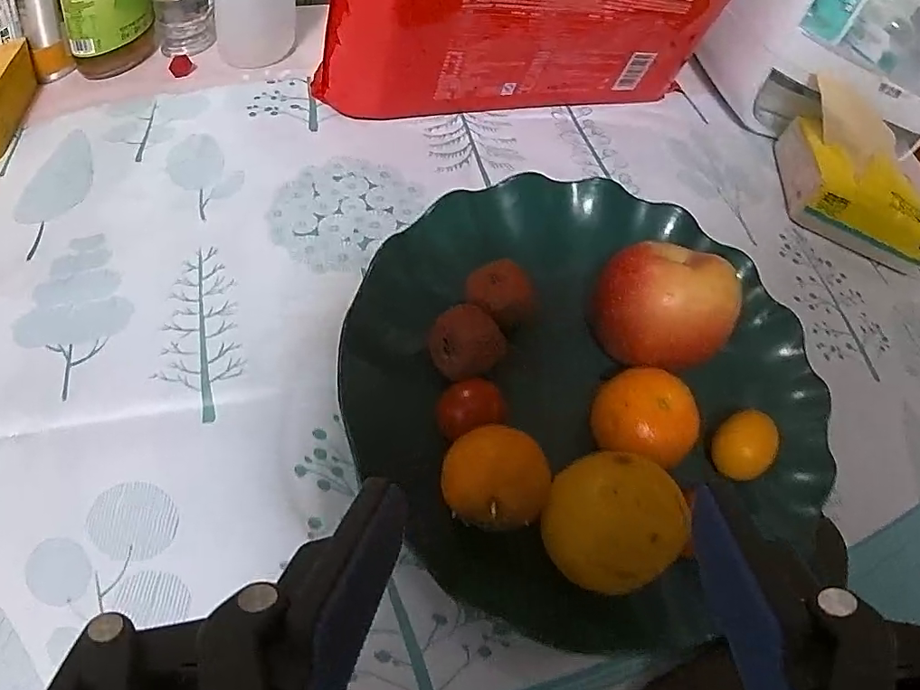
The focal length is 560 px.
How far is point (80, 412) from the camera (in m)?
0.18
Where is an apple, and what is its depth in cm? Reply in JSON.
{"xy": [667, 305], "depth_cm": 22.8}
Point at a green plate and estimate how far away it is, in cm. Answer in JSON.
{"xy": [561, 231], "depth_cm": 29.5}
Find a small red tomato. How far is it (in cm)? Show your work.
Location: (470, 403)
Edges: (436, 418), (501, 394)
Size in pixels = √((501 - 436)² + (418 - 394)²) = 69 px
Actual size ≈ 2.8 cm
Distance from the camera = focal length × actual size / size in pixels = 560 × 2.8 / 69 = 22.7 cm
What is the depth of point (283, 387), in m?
0.22
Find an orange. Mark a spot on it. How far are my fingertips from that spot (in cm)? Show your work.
Where the fingertips would meet: at (539, 494), depth ≈ 13.1 cm
Orange: at (646, 411), depth ≈ 21.8 cm
Ahead = object depth - fingertip depth = 21.8 - 13.1 = 8.7 cm
Right of the fingertips ≈ 4.2 cm
Down from the fingertips ≈ -1.0 cm
Total distance = √(ahead² + right² + down²) = √(8.7² + 4.2² + (-1.0)²) = 9.7 cm
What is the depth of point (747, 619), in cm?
8.0
